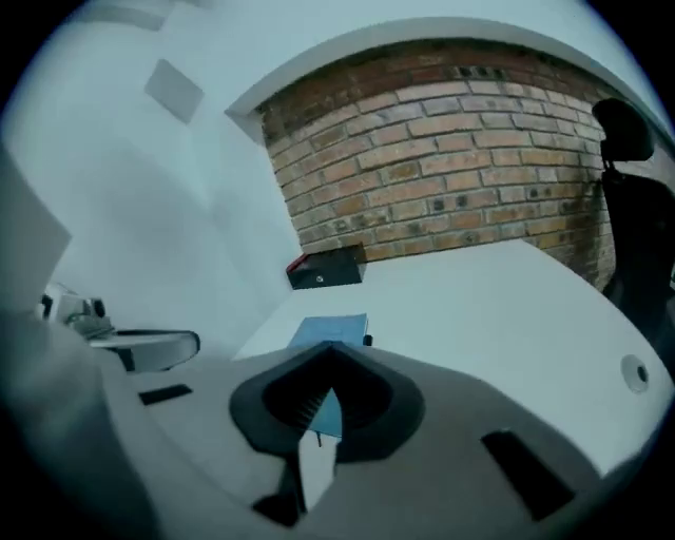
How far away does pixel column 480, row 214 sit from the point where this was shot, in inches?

About 15.3 inches

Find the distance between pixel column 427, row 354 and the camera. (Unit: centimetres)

About 19.9 centimetres

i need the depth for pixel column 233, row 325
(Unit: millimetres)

About 370 millimetres

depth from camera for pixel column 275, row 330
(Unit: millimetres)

About 358 millimetres

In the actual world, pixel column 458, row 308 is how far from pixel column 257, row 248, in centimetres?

About 53.1 centimetres

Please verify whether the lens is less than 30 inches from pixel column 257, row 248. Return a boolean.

True

